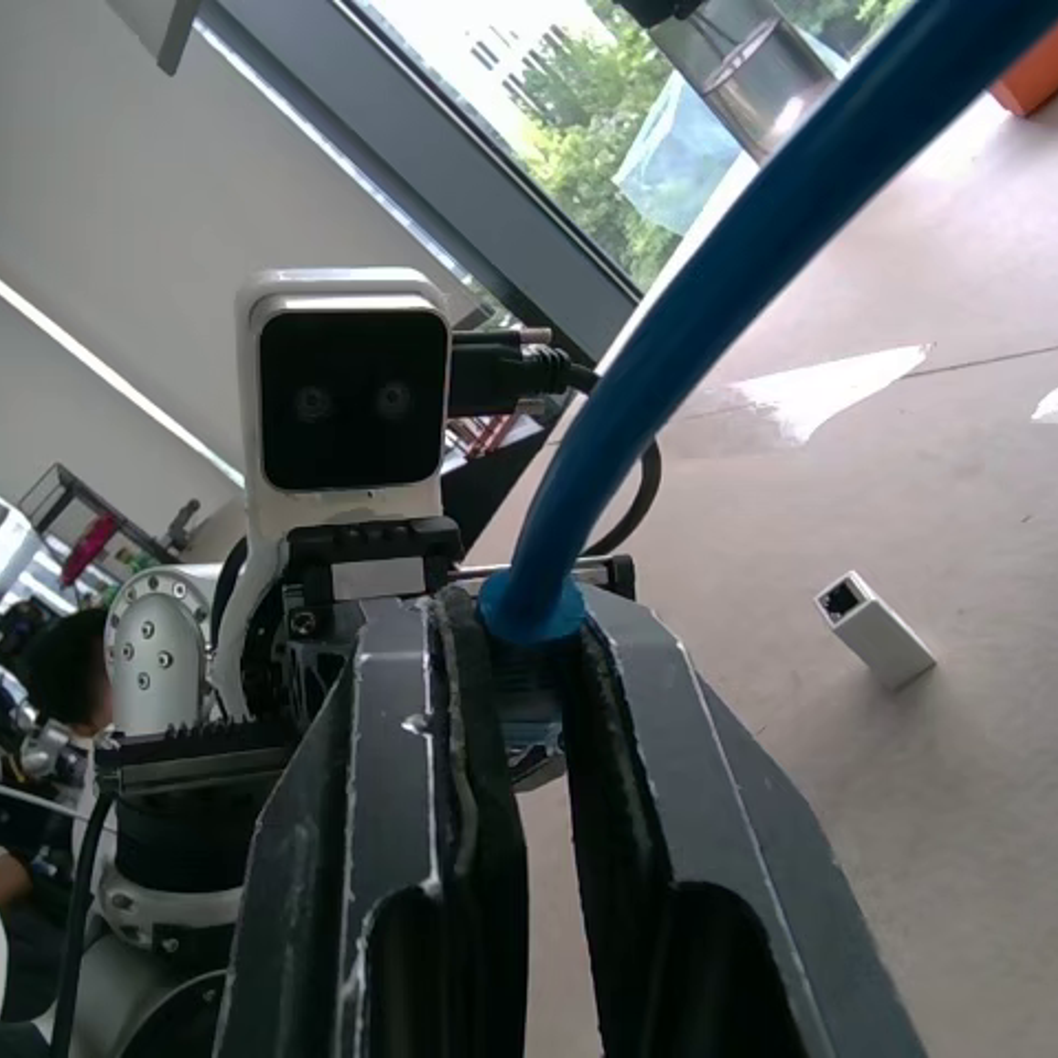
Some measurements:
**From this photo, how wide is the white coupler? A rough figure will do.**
Around 17 millimetres, I'd say.

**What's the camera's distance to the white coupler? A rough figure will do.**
I'd say 266 millimetres.

